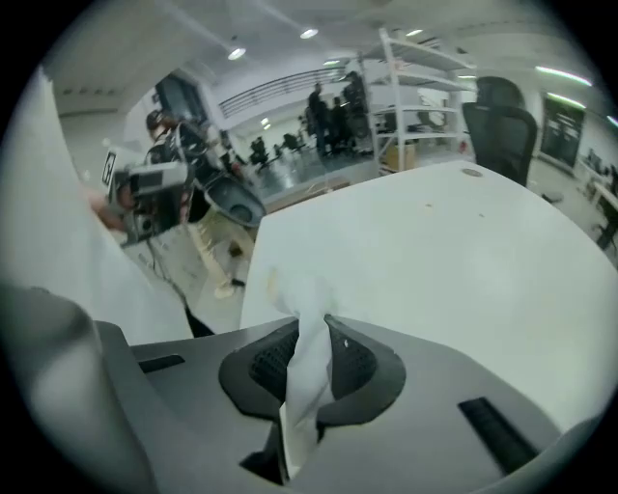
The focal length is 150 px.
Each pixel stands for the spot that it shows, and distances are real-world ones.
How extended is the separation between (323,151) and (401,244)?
374.9 centimetres

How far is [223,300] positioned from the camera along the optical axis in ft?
4.172

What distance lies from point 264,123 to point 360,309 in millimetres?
5950

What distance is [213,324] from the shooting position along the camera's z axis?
1104 millimetres

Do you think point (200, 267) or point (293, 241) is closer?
point (293, 241)

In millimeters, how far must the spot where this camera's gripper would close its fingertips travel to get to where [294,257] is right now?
104

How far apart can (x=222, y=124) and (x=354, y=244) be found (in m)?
6.715

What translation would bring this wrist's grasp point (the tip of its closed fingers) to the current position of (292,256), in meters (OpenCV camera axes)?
(-0.026, -0.038, 0.099)

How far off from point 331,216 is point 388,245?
11.4 centimetres

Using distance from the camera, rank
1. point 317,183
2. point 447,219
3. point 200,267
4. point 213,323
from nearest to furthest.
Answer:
point 447,219
point 213,323
point 200,267
point 317,183

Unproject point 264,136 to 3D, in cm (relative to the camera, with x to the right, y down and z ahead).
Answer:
(-174.3, -372.6, 415.3)

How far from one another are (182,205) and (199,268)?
200.2cm

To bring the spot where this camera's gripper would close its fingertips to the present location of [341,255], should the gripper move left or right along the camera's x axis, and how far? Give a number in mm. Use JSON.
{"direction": "right", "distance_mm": 39}

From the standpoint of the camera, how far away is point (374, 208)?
230 millimetres

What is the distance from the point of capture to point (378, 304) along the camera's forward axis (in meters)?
0.122

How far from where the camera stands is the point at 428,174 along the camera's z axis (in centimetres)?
27.0

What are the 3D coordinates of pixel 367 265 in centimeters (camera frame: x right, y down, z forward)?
(5.8, 2.2, 15.6)

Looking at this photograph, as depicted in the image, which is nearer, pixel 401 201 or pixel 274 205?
pixel 401 201

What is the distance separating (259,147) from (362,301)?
575.2cm

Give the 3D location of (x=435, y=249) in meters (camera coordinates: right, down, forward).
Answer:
(0.137, 0.004, 0.140)

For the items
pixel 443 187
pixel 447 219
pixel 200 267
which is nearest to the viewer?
pixel 447 219

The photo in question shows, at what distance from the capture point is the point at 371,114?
5.349ft

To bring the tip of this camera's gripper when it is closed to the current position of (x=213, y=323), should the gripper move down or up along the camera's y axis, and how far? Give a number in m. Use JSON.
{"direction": "down", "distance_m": 0.676}

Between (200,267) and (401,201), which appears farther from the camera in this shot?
(200,267)

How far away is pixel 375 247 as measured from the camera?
6.75 inches

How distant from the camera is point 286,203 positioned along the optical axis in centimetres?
201.0

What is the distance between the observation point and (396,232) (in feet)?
0.584
